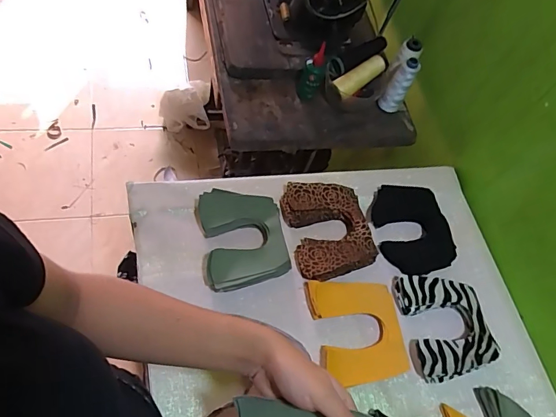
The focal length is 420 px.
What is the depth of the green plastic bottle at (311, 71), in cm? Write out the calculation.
Endpoints: (326, 44), (297, 94)
Real size: about 11.2 cm
Size in the image = sqrt((326 - 297)^2 + (94 - 44)^2) = 58 px
Depth = focal length * real size / size in the image = 420 * 11.2 / 58 = 81.1 cm
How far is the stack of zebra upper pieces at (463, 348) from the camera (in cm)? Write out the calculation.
Endpoints: (405, 275), (442, 383)
Real size: about 17.3 cm
Size in the image = sqrt((442 - 405)^2 + (383 - 275)^2) = 114 px
Depth = focal length * real size / size in the image = 420 * 17.3 / 114 = 63.7 cm
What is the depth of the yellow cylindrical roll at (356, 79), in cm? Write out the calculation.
Endpoints: (337, 91), (386, 60)
Real size: about 11.4 cm
Size in the image = sqrt((386 - 337)^2 + (91 - 60)^2) = 58 px
Depth = focal length * real size / size in the image = 420 * 11.4 / 58 = 82.6 cm
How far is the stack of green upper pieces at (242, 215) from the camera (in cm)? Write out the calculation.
Endpoints: (218, 188), (218, 292)
Real size: about 16.2 cm
Size in the image = 292 - 188 = 104 px
Depth = focal length * real size / size in the image = 420 * 16.2 / 104 = 65.4 cm
